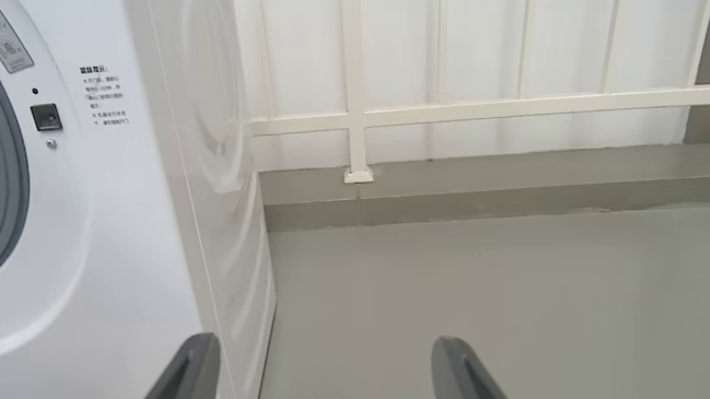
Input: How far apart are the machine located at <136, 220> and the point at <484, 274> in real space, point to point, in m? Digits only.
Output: 0.716
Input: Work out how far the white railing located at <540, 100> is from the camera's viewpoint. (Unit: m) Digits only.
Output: 1.277
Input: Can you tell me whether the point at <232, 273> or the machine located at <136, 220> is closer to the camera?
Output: machine located at <136, 220>
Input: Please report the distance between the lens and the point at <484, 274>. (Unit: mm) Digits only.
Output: 1021
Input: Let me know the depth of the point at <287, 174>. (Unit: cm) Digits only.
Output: 137.0
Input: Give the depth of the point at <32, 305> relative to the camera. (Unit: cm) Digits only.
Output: 50.8
